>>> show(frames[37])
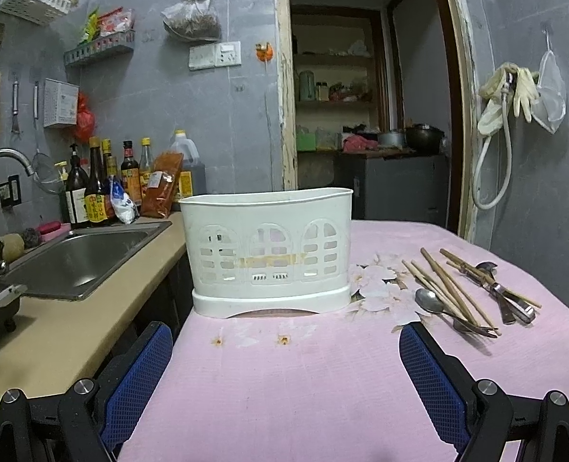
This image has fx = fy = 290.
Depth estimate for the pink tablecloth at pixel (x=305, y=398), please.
I'd say 7.5 inches.
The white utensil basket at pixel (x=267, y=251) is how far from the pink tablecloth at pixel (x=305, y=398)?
Roughly 5.8 inches in a straight line.
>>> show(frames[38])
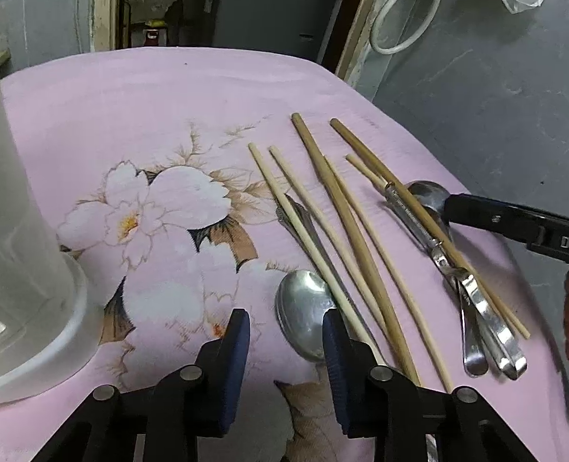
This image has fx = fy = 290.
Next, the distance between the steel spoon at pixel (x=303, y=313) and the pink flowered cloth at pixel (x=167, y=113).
It comes to 7.1 inches.
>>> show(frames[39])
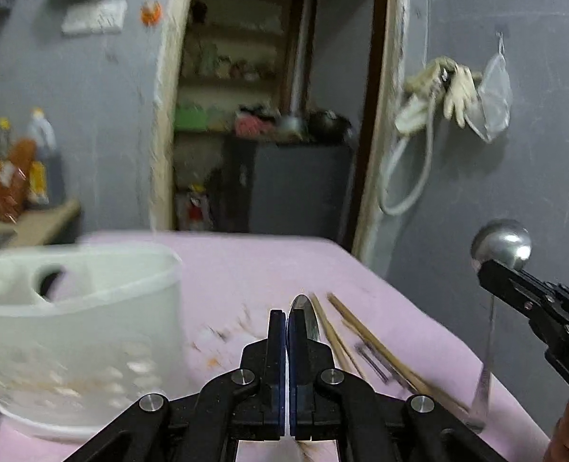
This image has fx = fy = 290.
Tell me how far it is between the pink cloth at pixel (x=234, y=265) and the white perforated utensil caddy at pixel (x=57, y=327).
About 12.9 inches apart.
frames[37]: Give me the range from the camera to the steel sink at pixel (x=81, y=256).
Roughly 26.8 inches from the viewpoint.
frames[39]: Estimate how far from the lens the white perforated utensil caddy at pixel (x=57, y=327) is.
Depth: 4.0 inches.
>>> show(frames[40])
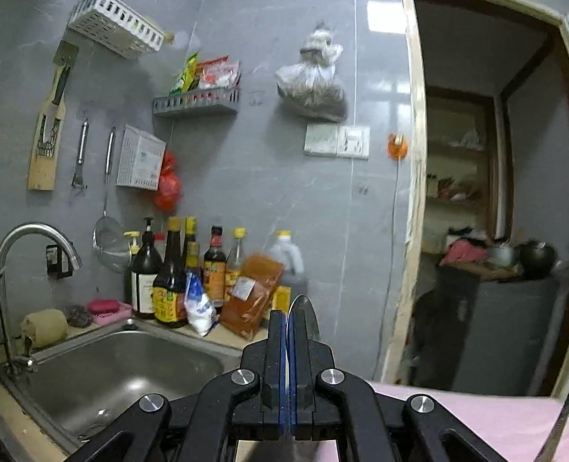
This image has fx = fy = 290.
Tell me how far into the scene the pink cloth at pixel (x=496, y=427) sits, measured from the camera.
It's roughly 11.2 inches from the lens.
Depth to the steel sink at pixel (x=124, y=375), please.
Its depth is about 21.9 inches.
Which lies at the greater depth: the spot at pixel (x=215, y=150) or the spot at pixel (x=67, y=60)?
It would be the spot at pixel (x=215, y=150).
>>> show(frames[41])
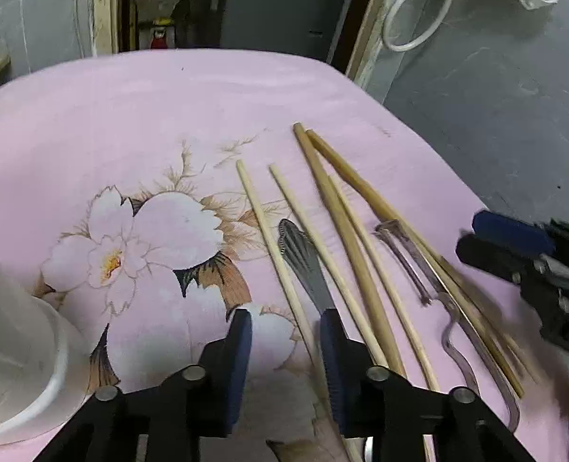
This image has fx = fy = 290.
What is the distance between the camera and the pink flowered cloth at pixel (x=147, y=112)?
I'd estimate 7.8 inches.
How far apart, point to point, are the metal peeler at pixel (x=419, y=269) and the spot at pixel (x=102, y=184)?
Close to 7.6 inches.
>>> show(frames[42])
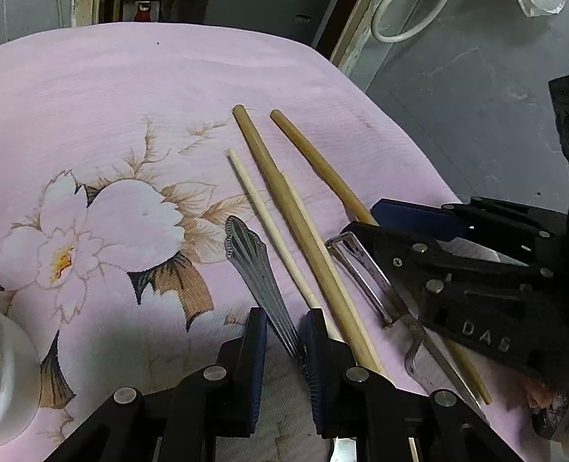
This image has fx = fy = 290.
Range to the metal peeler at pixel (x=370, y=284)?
Close to 5.6 inches.
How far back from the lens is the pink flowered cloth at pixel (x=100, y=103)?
Its depth is about 6.0 inches.
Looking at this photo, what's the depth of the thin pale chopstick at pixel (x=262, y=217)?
Looks like 5.9 inches.
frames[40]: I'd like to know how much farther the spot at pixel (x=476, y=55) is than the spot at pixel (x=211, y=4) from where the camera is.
Depth difference is 24.6 inches.
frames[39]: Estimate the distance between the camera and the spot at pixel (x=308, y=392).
It's about 2.9 inches away.
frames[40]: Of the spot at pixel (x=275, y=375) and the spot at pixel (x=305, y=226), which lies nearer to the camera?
That's the spot at pixel (x=275, y=375).
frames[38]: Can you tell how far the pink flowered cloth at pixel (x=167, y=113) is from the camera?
8.0 inches or so.
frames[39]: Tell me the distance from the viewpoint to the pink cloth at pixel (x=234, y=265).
16.8 inches, roughly.
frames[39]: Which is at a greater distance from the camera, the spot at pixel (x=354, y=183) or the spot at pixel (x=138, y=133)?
I'd go with the spot at pixel (x=354, y=183).
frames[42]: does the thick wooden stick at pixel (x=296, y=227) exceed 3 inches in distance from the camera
Yep
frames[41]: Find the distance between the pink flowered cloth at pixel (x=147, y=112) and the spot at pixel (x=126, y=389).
7.6 inches or so.
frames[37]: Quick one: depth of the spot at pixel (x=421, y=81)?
59.1 inches from the camera.
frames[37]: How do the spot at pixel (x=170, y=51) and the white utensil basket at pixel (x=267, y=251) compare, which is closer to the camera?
The white utensil basket at pixel (x=267, y=251), it seems.
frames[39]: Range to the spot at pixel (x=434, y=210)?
The camera is 34.0 inches from the spot at pixel (x=434, y=210).
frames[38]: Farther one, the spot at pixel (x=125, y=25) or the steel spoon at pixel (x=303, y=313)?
Looks like the spot at pixel (x=125, y=25).
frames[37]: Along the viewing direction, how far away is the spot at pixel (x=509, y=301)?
About 10.9 inches.
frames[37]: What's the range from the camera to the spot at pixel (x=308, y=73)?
Roughly 79.2 inches from the viewpoint.
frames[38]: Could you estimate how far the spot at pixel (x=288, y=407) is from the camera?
Roughly 4.0 inches from the viewpoint.
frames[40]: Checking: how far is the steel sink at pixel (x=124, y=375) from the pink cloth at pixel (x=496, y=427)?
~30.0 inches
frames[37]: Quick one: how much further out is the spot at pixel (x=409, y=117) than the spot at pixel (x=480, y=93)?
That's about 37.5 inches.
